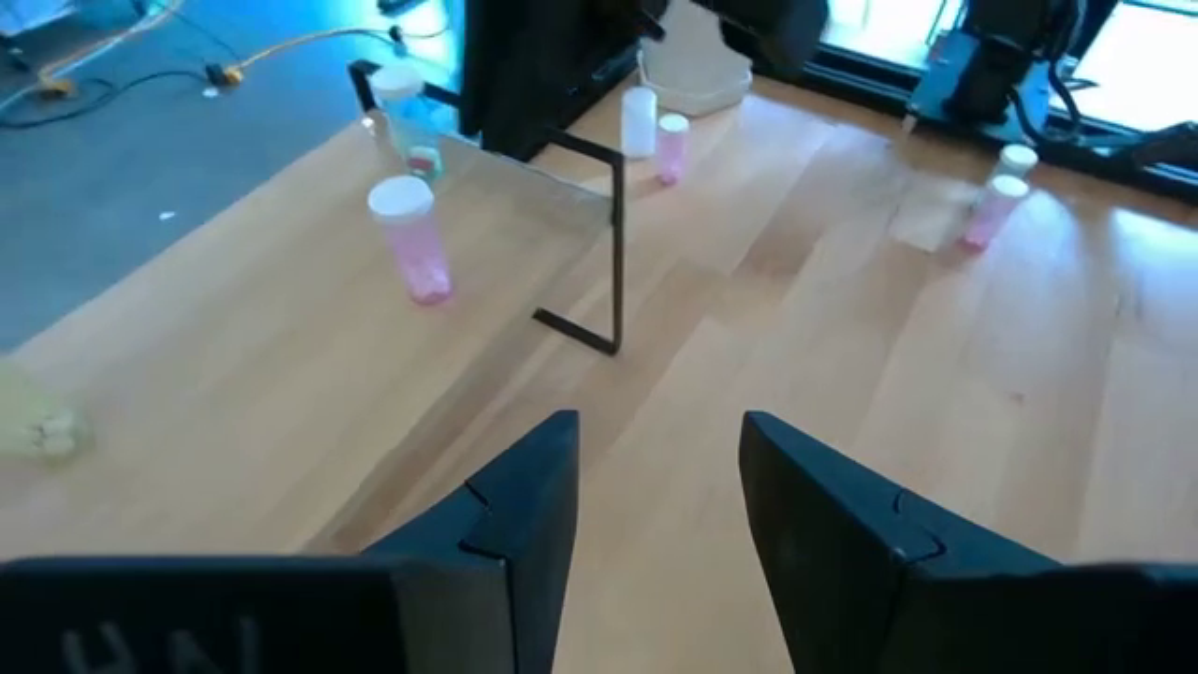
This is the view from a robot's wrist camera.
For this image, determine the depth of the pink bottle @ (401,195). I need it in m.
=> 0.269m
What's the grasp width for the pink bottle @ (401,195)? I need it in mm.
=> 22mm
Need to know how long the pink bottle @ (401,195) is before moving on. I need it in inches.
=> 2.6in
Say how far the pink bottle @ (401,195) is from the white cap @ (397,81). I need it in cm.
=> 9.5cm
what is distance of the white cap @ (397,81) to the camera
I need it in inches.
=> 12.7in
